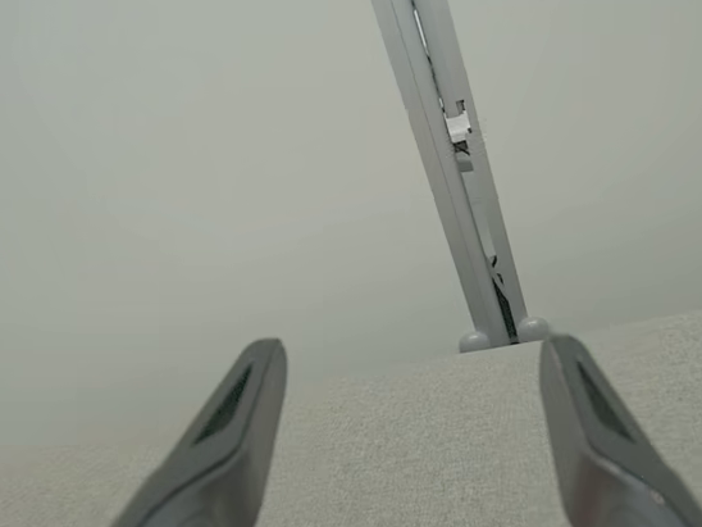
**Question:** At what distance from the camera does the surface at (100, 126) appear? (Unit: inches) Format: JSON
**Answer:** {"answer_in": 28.7}

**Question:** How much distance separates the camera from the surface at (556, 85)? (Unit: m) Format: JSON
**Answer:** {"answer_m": 0.609}

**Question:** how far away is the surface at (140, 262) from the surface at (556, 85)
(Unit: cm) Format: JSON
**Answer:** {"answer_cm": 52.1}

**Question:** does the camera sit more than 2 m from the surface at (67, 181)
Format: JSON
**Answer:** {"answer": false}

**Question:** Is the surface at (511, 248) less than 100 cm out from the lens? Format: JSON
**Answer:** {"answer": true}

